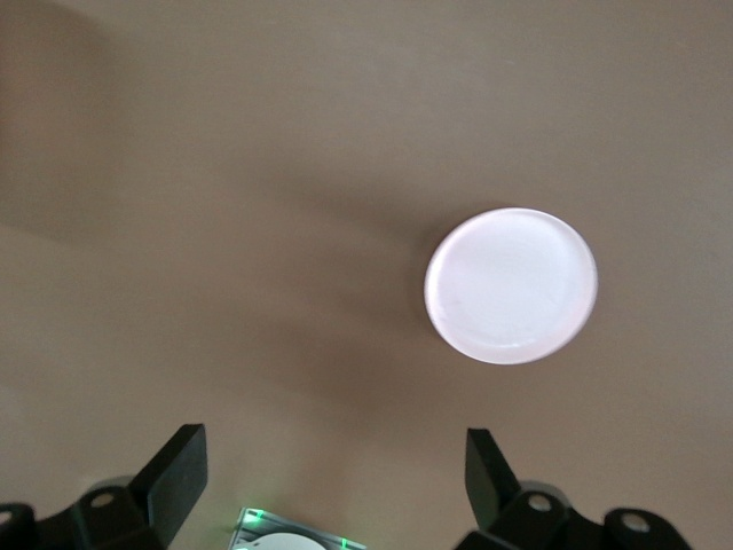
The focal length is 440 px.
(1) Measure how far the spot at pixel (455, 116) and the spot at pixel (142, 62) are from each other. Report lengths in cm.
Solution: It's about 33.4 centimeters.
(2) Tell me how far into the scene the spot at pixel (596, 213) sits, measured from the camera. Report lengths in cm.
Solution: The depth is 47.7 centimeters.
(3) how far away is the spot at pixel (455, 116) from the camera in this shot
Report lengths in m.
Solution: Around 0.457 meters.
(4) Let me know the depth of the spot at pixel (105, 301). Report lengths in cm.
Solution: 55.8 centimeters, roughly.
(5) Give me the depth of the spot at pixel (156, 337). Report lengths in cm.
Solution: Around 56.8 centimeters.
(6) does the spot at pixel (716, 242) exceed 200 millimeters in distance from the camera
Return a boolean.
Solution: true
